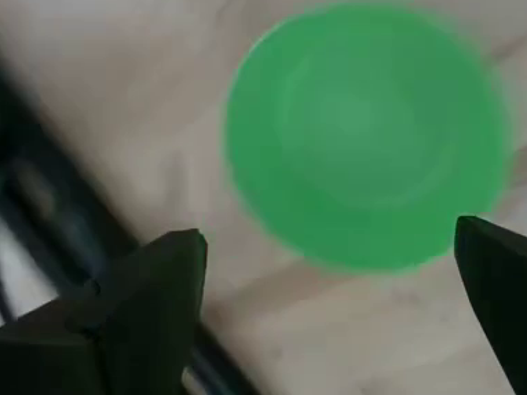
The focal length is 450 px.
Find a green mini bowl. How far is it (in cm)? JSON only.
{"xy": [365, 130], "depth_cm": 23.7}
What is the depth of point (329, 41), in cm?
22.6
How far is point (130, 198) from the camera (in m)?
0.29
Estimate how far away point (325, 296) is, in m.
0.28
